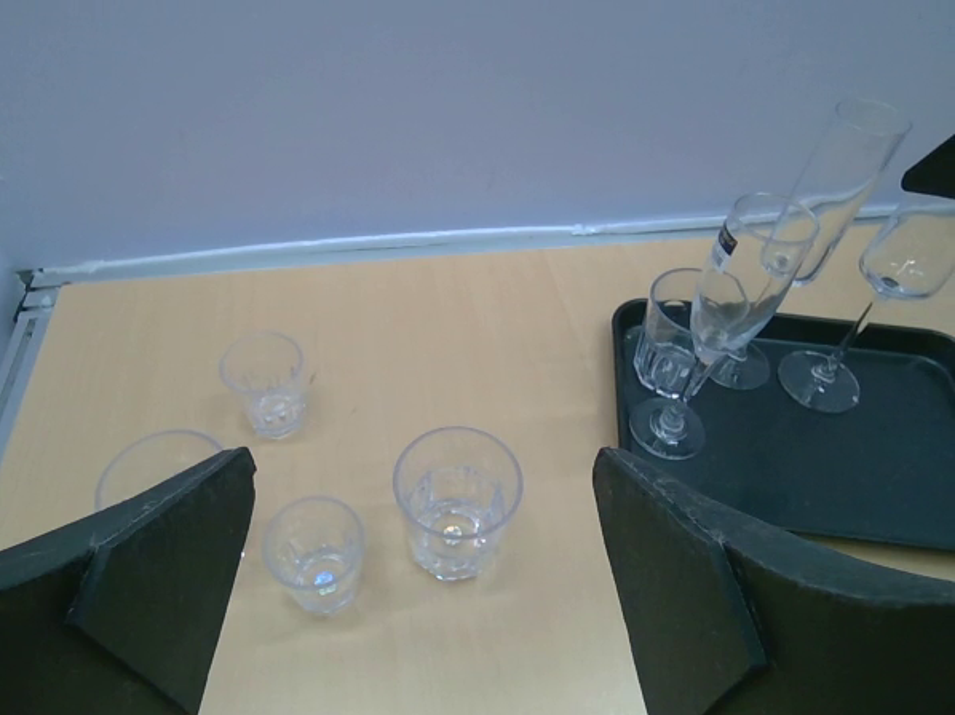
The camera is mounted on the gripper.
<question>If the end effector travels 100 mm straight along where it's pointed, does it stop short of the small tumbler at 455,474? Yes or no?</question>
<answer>yes</answer>
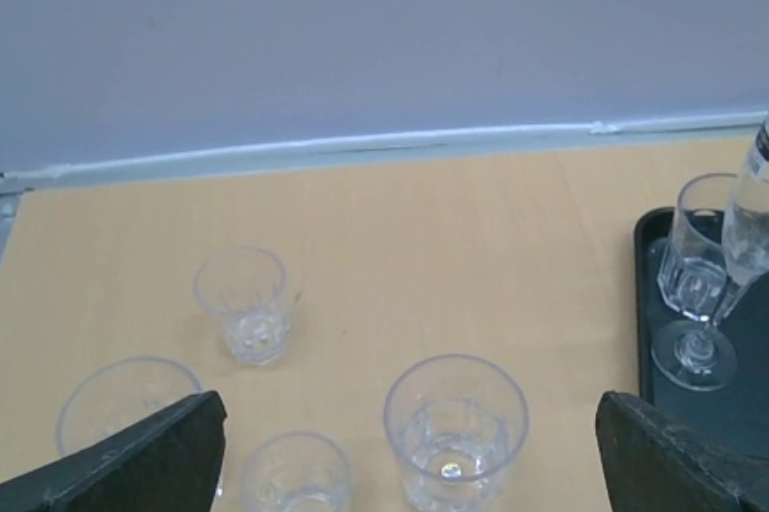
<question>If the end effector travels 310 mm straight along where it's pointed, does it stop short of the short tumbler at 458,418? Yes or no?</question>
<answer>no</answer>
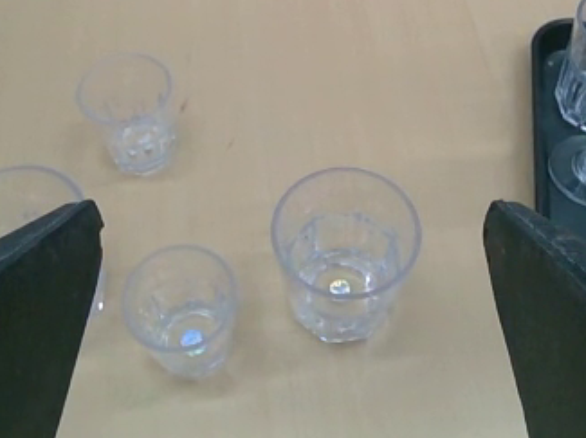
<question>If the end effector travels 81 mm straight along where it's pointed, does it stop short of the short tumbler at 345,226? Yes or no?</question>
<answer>yes</answer>
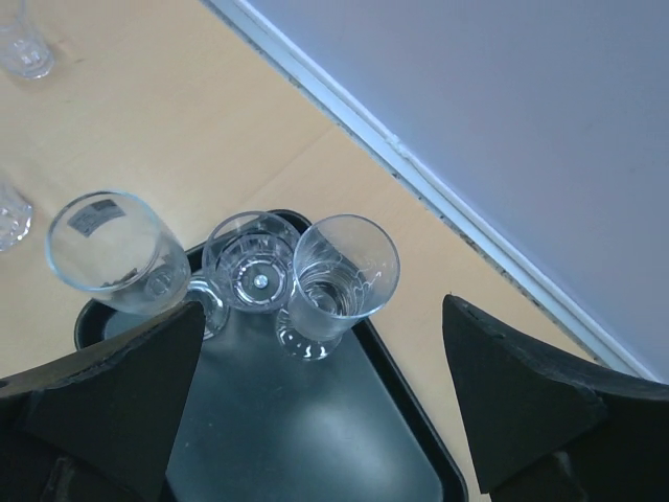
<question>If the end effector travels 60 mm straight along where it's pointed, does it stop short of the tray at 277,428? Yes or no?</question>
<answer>no</answer>
